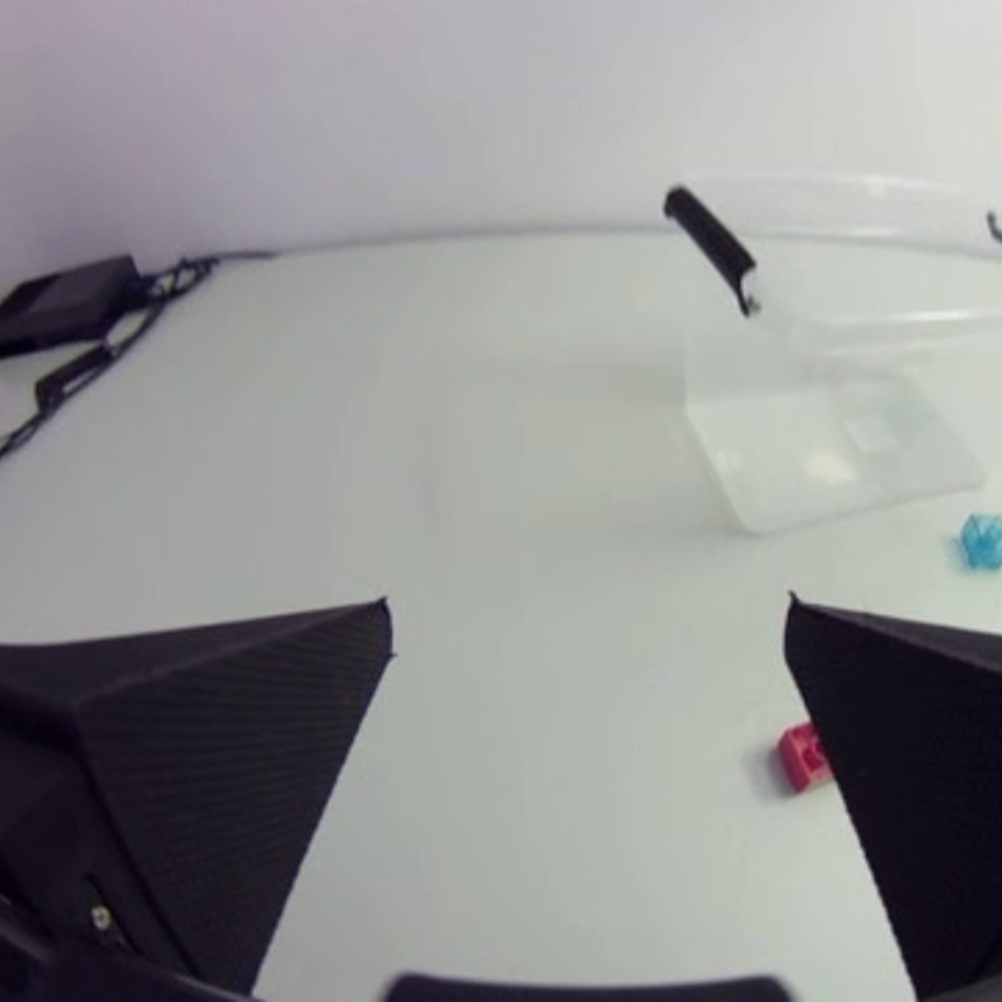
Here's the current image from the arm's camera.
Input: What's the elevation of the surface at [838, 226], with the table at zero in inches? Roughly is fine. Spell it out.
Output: six inches
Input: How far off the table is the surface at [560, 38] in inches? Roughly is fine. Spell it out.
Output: nine inches
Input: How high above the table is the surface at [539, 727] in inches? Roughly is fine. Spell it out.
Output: zero inches
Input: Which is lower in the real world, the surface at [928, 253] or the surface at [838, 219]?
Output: the surface at [928, 253]
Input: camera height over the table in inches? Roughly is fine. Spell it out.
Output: twelve inches
